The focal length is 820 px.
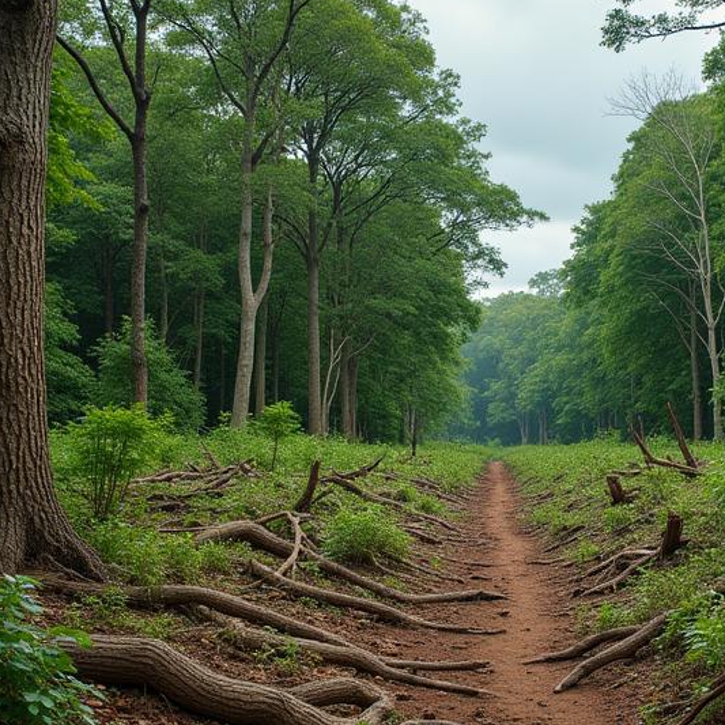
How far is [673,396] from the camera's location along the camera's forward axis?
150ft

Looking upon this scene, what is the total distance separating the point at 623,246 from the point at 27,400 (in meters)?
34.5

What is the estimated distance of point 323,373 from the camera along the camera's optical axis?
123ft

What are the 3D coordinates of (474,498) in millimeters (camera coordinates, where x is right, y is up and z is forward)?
(3561, -4352, 25454)

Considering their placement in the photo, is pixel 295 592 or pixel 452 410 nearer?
pixel 295 592

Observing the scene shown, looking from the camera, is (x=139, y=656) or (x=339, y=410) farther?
(x=339, y=410)

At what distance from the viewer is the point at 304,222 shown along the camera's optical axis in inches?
1236

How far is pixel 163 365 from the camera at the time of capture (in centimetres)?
3245

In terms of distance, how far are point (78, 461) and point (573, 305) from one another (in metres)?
47.0

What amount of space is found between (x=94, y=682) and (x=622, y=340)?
41876 millimetres

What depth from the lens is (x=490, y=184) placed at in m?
34.0

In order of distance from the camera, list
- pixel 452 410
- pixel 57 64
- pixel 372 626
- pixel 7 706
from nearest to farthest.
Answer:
pixel 7 706
pixel 372 626
pixel 57 64
pixel 452 410

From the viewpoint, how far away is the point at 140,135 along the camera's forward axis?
56.2 ft

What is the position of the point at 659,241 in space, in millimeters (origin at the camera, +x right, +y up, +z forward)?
(13256, 5367, 35872)

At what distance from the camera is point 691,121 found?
104 ft

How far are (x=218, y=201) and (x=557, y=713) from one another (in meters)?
31.2

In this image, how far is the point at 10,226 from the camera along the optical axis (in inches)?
252

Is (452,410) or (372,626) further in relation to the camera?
(452,410)

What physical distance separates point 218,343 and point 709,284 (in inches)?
981

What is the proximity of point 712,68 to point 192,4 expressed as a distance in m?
19.9

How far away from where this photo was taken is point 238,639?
260 inches

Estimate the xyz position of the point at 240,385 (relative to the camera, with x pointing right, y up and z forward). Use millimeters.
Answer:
(-3232, -726, 23054)

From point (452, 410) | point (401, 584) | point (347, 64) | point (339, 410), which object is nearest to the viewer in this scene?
point (401, 584)
